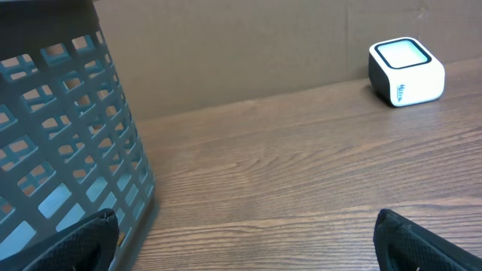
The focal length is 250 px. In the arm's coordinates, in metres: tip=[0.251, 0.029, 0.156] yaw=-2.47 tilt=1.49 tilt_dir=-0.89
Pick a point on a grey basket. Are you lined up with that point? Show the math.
Grey basket: pixel (79, 162)
Where the gripper would land if lowered vertically: below the picture
Error right in the picture ≈ -0.156 m
Error up in the picture ≈ 0.114 m
Picture right, in the arm's axes = (cos(yaw), sin(yaw)) = (cos(-2.47), sin(-2.47)) = (-0.783, -0.622)
Picture up, in the arm's axes = (-sin(yaw), cos(yaw)) = (0.622, -0.783)
Move = error right × picture right + error up × picture up = -0.156 × (-0.783, -0.622) + 0.114 × (0.622, -0.783) = (0.193, 0.008) m
New position = tip + move = (0.251, 0.029) + (0.193, 0.008) = (0.444, 0.037) m
Distance to move = √(0.193² + 0.008²) = 0.193 m
Lined up (within 0.02 m)? 0.193 ≥ 0.02, so no
